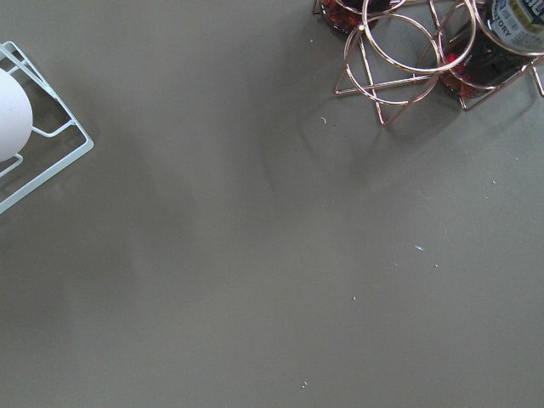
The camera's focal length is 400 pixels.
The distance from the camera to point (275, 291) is thirty-seven centimetres.
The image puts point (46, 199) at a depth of thirty-seven centimetres.
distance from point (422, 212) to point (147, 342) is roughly twenty-nine centimetres
